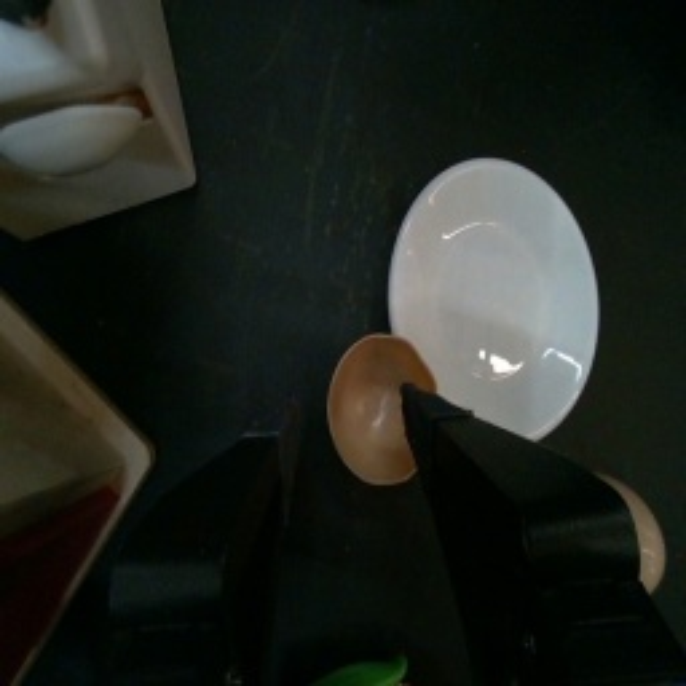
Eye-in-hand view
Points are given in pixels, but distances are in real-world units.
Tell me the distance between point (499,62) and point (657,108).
~3.5 inches
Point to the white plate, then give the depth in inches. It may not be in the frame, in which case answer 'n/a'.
(497,282), 7.8 inches
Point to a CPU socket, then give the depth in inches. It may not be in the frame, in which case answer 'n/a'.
n/a
